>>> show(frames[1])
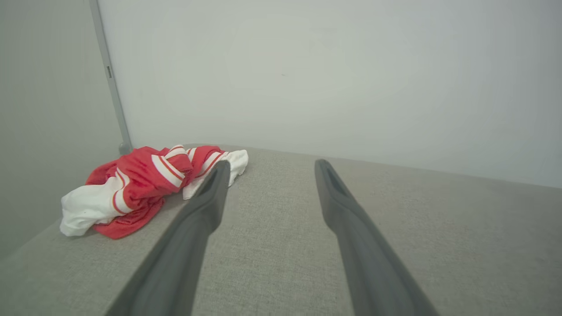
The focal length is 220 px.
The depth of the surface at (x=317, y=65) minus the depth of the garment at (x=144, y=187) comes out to three hundred twenty-six millimetres.
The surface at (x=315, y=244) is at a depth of two hundred sixty-six millimetres.
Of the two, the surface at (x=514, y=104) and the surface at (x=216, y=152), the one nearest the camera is the surface at (x=216, y=152).
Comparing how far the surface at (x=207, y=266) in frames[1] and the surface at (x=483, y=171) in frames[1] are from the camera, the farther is the surface at (x=483, y=171) in frames[1].
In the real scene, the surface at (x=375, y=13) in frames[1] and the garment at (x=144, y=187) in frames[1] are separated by six hundred thirty-five millimetres, point to point.
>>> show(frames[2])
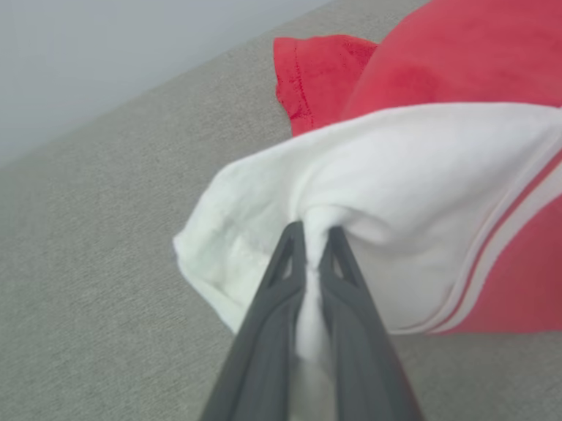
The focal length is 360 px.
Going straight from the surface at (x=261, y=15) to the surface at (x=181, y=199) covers three hundred eighty-four millimetres.
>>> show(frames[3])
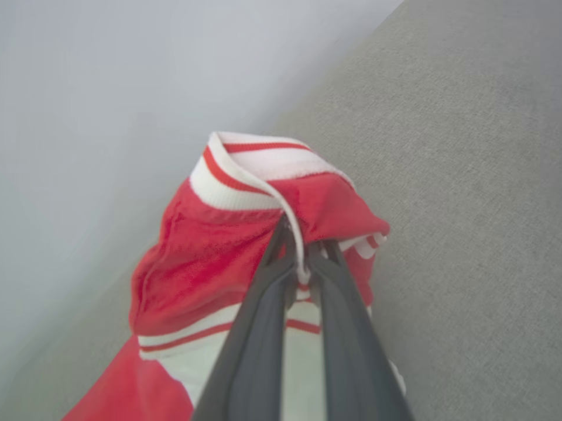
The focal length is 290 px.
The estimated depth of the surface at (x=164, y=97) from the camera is four hundred forty-one millimetres.
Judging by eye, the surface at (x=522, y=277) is two hundred fifteen millimetres from the camera.
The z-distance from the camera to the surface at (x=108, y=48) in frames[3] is three hundred sixty-three millimetres.
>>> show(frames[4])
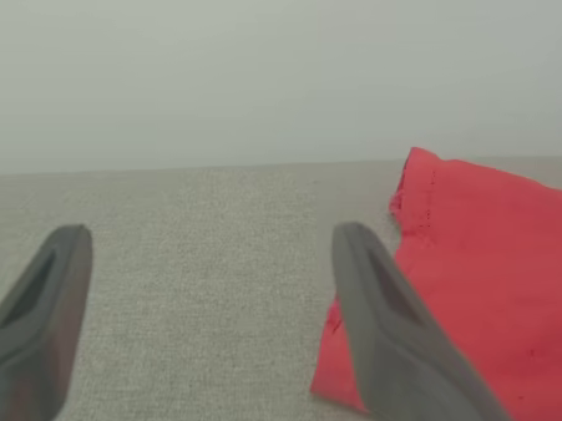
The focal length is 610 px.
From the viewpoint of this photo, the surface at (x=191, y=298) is three hundred thirty-one millimetres away.
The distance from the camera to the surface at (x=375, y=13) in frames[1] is five hundred thirty-three millimetres.
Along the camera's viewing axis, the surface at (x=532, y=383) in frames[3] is one hundred eighty-eight millimetres out.
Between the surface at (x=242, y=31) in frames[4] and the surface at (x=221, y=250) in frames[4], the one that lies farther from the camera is the surface at (x=242, y=31) in frames[4].
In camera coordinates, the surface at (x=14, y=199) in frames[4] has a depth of four hundred fifty-nine millimetres.
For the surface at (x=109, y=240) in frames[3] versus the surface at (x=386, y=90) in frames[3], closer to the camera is the surface at (x=386, y=90) in frames[3].
